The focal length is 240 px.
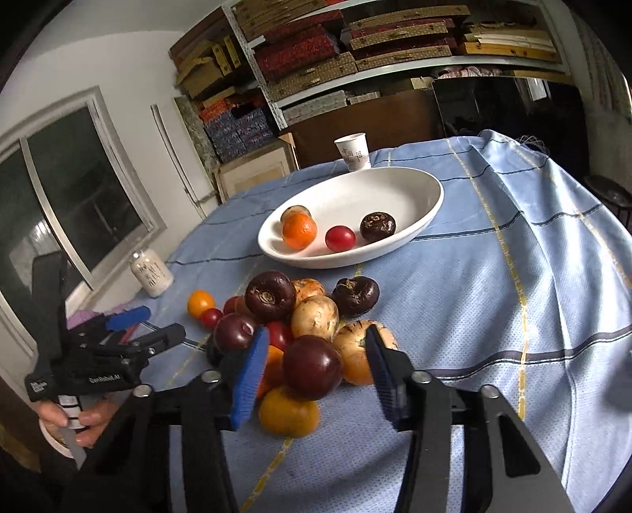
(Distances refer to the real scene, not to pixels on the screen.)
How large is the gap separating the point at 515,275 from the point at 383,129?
1.249 m

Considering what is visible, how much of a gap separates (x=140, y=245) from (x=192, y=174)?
623mm

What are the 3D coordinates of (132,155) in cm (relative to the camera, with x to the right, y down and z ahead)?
(-113.3, -69.3, 103.6)

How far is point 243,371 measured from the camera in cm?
8.1

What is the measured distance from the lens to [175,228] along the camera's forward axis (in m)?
1.371

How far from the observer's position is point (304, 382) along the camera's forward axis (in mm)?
118

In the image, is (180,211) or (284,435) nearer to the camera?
(284,435)

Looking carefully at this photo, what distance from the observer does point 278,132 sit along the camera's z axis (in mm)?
1385

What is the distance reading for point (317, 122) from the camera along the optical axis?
122.1 centimetres

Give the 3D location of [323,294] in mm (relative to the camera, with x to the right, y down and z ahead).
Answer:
(5, 23, 218)

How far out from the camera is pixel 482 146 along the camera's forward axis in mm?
415

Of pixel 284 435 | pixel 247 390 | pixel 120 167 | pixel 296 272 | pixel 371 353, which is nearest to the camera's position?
pixel 247 390

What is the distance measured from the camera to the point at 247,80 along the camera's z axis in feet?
4.428

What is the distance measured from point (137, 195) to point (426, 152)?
5.104 feet

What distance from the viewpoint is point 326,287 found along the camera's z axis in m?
0.251

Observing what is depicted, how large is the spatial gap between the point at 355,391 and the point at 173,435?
16.5 centimetres

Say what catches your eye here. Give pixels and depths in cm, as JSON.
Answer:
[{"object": "plum", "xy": [312, 367], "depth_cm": 11.9}]

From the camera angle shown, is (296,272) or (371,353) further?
(296,272)
